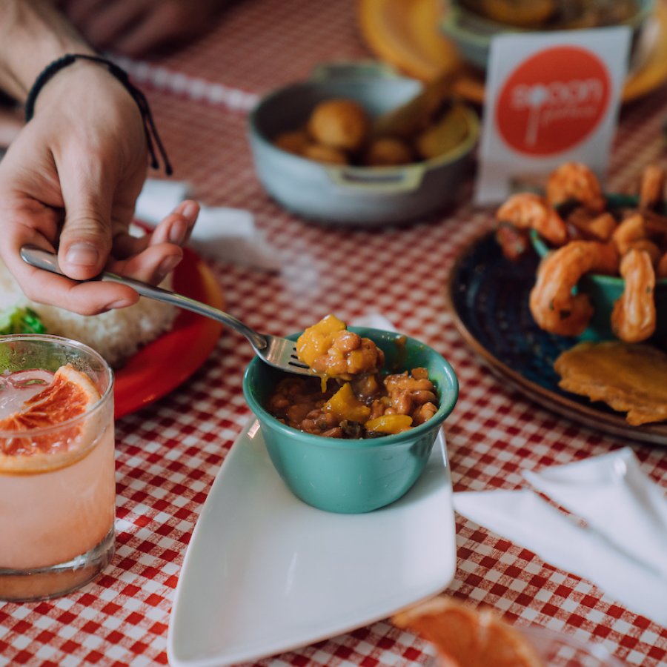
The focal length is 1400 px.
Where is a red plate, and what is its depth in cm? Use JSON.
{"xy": [173, 343], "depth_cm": 72.9}
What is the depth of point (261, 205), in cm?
90.8
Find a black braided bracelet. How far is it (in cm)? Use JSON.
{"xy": [123, 80], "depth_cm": 77.3}
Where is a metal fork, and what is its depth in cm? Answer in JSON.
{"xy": [259, 341], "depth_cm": 66.1}
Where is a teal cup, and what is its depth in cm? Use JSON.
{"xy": [354, 459], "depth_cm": 60.7}
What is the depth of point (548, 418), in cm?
71.7
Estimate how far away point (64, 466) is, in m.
0.571
